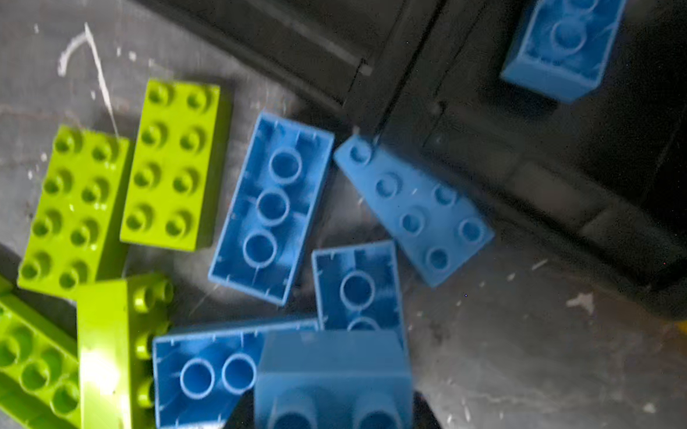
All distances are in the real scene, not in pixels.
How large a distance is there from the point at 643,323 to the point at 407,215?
0.365 feet

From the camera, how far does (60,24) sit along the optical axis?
0.592 ft

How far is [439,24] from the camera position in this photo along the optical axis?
106 mm

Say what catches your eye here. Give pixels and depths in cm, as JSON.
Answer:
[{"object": "loose blue bricks", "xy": [272, 207], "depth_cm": 15.7}, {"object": "binned brick", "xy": [575, 5], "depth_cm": 14.9}]

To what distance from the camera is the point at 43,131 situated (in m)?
0.178

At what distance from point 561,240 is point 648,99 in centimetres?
8.4

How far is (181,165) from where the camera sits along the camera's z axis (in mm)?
156

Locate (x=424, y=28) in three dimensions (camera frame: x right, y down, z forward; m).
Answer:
(0.023, -0.050, 0.109)

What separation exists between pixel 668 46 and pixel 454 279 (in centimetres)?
13.4

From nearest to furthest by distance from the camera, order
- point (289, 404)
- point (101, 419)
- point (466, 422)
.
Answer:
point (289, 404) < point (101, 419) < point (466, 422)

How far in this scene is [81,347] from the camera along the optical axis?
0.465 feet

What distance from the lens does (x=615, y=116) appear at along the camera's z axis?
0.557 feet

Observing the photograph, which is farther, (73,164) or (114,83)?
(114,83)

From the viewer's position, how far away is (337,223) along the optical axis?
17.2 centimetres

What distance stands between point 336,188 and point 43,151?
139 millimetres

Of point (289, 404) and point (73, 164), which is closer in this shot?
point (289, 404)

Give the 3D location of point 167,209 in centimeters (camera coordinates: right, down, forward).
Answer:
(-7.1, -0.2, 15.5)

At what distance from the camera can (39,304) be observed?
174mm
